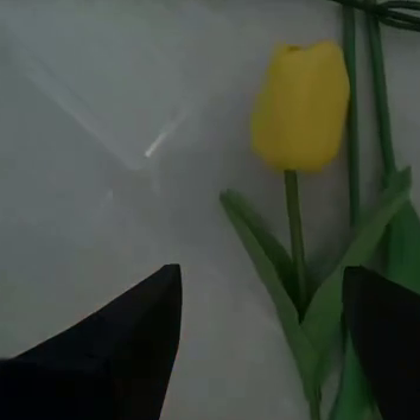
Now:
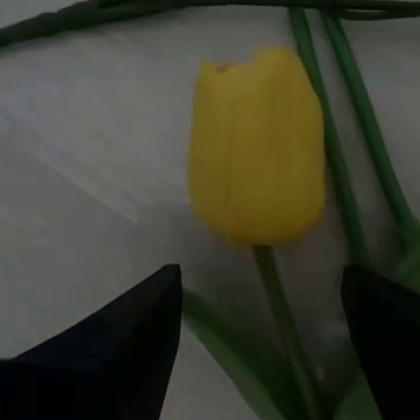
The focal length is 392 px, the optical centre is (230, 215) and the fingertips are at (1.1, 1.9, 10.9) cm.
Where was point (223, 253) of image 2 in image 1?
[260, 174]
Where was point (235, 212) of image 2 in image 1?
[277, 149]
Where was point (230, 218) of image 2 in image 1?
[273, 152]
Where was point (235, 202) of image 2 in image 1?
[278, 142]
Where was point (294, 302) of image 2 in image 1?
[307, 214]
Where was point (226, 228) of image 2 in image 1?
[267, 156]
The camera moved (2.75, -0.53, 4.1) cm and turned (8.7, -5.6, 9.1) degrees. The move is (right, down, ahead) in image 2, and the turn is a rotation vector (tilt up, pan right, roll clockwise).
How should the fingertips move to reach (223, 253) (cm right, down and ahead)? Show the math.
In image 1: (260, 174)
Lens distortion: small
Corrected for the turn = (260, 174) rotated by (-8.7, 5.6, -9.1) degrees = (296, 226)
Disparity in x = 296 − 223 = 73 px
Pixels from centre = 296 − 230 = 66 px
Depth = (focal length × move right − pixels from centre × move ahead) ÷ disparity = (392 × 2.75 − 66 × 4.1) ÷ 73 = (1078 − 270.6) ÷ 73 = 807.4 ÷ 73 = 11.1 cm
Right of the camera = (x − centre x) × depth ÷ focal length = (223 − 230) × 11.1 ÷ 392 = -0.2 cm
Down from the camera = (y − centre y) × depth ÷ focal length = (253 − 215) × 11.1 ÷ 392 = 1.1 cm
From the fingertips = (right, down, depth) − fingertips = (-0.2, 1.1, 11.1) − (1.1, 1.9, 10.9) = (-1.3, -0.8, 0.2) cm
Would closing now pinch that exact spot? yes
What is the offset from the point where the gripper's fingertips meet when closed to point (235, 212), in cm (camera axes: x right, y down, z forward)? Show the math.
In image 1: (277, 149)
Lens distortion: small
Corrected for the turn = (277, 149) rotated by (-8.7, 5.6, -9.1) degrees = (309, 199)
Disparity in x = 309 − 235 = 74 px
Pixels from centre = 309 − 230 = 79 px
Depth = (focal length × move right − pixels from centre × move ahead) ÷ disparity = (392 × 2.75 − 79 × 4.1) ÷ 74 = (1078 − 323.9) ÷ 74 = 754.1 ÷ 74 = 10.2 cm
Right of the camera = (x − centre x) × depth ÷ focal length = (235 − 230) × 10.2 ÷ 392 = 0.1 cm
Down from the camera = (y − centre y) × depth ÷ focal length = (212 − 215) × 10.2 ÷ 392 = -0.1 cm
From the fingertips = (right, down, depth) − fingertips = (0.1, -0.1, 10.2) − (1.1, 1.9, 10.9) = (-1.0, -2.0, -0.7) cm
Would closing now pinch that exact spot? no
